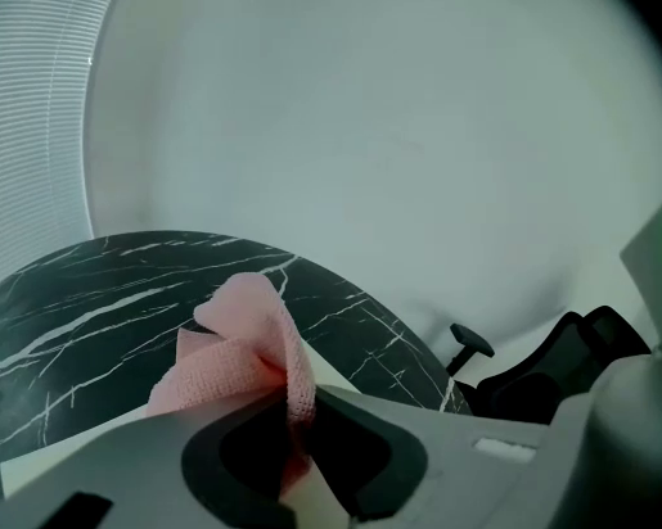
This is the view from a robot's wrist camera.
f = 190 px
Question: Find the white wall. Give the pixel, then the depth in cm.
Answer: (378, 123), 50.8 cm

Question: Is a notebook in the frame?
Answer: no

